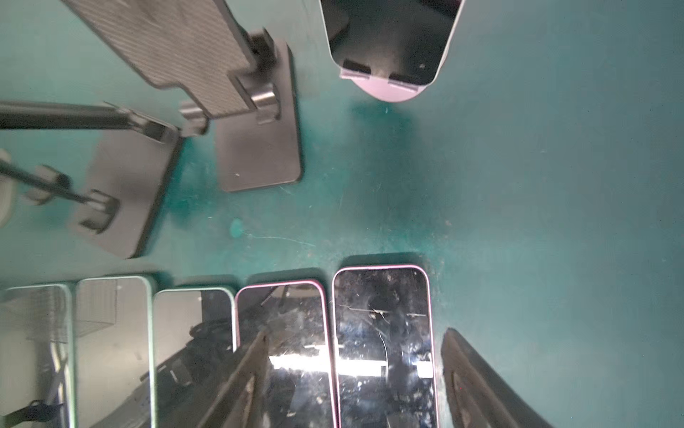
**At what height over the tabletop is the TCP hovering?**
0.093 m

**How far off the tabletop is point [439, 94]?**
0.000 m

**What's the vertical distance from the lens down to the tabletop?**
0.190 m

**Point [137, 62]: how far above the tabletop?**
0.079 m

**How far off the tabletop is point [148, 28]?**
0.092 m

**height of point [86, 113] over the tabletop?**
0.053 m

